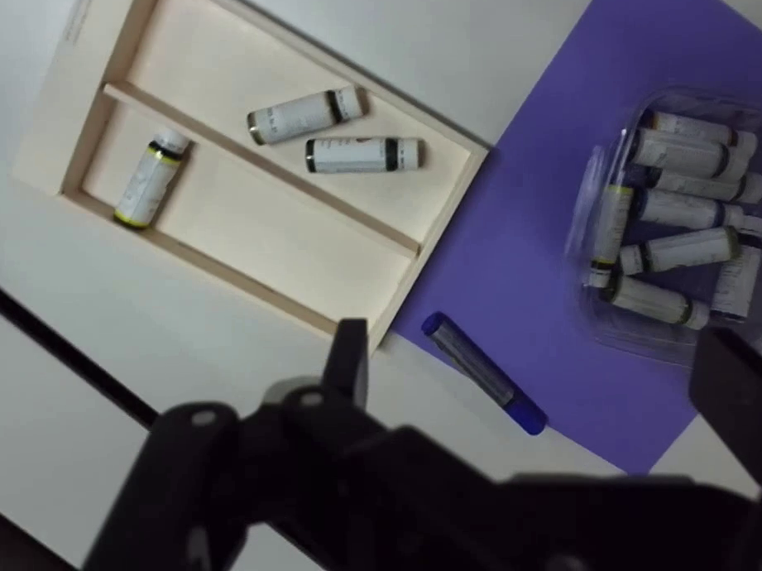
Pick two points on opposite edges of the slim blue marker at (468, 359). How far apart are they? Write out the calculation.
True size: about 13.2 cm
Opposite edges: (427, 318), (540, 431)
Apparent size = sqrt((540 - 427)^2 + (431 - 318)^2) = 160 px
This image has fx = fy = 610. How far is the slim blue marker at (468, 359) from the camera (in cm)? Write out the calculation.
Depth = focal length * true size / apparent size = 610 * 13.2 / 160 = 50.3 cm
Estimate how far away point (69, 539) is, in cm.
53.3
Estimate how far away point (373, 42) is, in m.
0.426
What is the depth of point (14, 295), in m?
0.474
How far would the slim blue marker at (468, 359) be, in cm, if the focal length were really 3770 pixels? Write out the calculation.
Depth = focal length * true size / apparent size = 3770 * 13.2 / 160 = 311.0 cm
